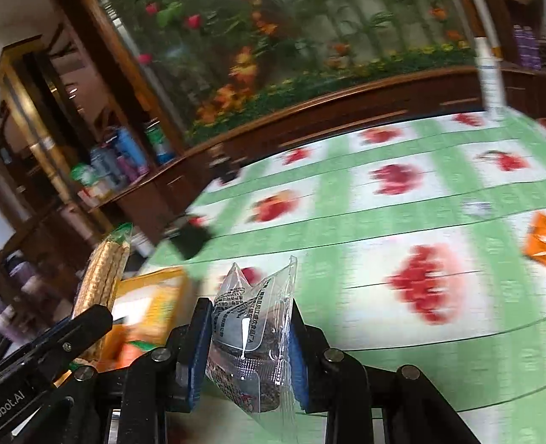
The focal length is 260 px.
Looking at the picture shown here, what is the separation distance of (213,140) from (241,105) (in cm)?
25.0

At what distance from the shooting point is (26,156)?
282.5cm

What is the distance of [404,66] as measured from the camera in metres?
0.954

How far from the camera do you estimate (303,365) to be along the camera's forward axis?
0.075 meters

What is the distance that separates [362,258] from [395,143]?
0.291 m

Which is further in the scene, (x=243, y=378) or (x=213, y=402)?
(x=213, y=402)

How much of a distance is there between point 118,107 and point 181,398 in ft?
5.671

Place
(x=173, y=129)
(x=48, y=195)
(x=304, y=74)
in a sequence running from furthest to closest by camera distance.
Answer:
(x=48, y=195) > (x=173, y=129) > (x=304, y=74)

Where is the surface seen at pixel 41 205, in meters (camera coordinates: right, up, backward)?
(-3.141, 0.285, -2.515)

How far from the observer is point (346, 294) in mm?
243

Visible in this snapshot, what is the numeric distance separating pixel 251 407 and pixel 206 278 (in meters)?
0.270

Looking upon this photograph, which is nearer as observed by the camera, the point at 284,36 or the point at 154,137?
the point at 284,36

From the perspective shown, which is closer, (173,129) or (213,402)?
(213,402)

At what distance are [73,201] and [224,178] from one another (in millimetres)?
1982

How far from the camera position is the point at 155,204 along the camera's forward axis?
4.933 feet

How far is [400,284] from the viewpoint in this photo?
8.79 inches

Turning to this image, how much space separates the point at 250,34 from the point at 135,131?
3.003ft

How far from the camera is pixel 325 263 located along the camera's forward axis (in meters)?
0.290

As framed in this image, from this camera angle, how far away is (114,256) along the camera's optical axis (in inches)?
5.94

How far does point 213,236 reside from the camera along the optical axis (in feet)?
1.483

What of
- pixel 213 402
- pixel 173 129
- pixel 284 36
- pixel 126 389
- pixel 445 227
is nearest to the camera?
pixel 126 389

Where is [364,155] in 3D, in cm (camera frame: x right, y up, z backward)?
(17.4, 12.5, -46.0)

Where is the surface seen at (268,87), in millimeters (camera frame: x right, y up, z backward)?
(-8, 685, -1205)
